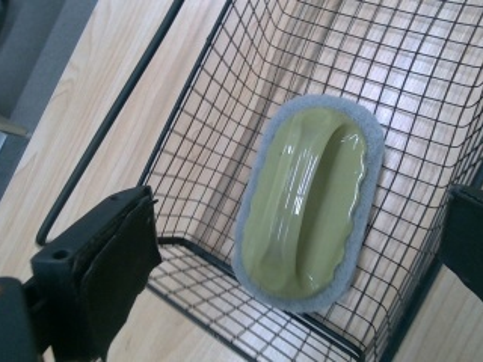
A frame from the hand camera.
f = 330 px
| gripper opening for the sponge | 3.0 inches |
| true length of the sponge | 5.2 inches |
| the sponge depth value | 7.2 inches |
